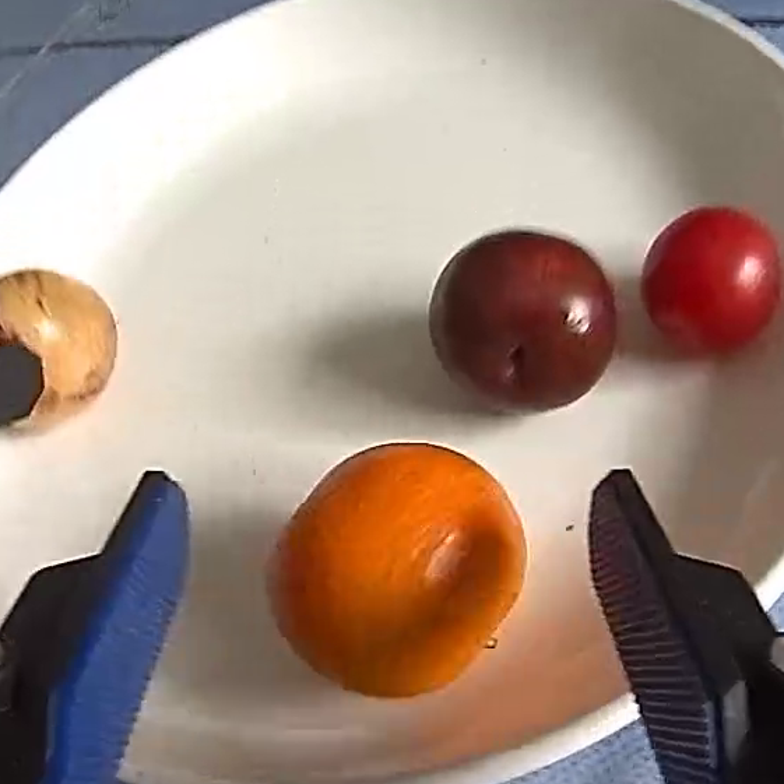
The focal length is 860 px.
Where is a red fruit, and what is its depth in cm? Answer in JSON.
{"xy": [717, 267], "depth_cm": 17.0}
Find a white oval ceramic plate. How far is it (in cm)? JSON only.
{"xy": [266, 197], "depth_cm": 26.9}
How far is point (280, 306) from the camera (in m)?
0.24
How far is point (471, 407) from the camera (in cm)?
19.7
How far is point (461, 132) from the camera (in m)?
0.26
